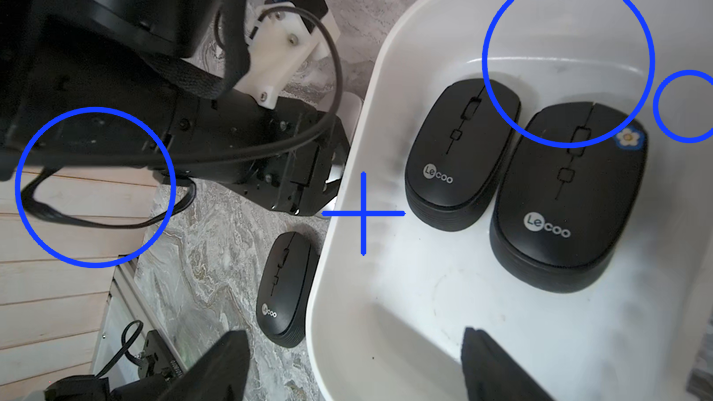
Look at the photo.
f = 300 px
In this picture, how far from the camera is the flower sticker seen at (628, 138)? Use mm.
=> Around 146 mm
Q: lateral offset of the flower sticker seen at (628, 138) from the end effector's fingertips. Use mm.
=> Right: 133 mm
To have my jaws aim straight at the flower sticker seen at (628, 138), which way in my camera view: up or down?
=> Up
